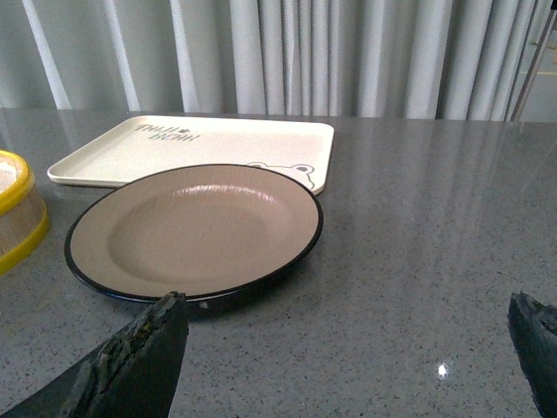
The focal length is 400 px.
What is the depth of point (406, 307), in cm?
33.0
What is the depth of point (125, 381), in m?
0.071
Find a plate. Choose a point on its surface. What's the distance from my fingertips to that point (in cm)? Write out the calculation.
Where the fingertips would meet: pixel (339, 304), depth ≈ 10.0 cm
Plate: pixel (207, 230), depth ≈ 39.7 cm
Forward = object depth - fingertip depth = 39.7 - 10.0 = 29.7 cm
Right of the fingertips ≈ -10.9 cm
Down from the fingertips ≈ -0.7 cm
Straight-line distance = √(forward² + right² + down²) = √(29.7² + (-10.9)² + (-0.7)²) = 31.6 cm
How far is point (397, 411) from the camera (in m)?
0.250
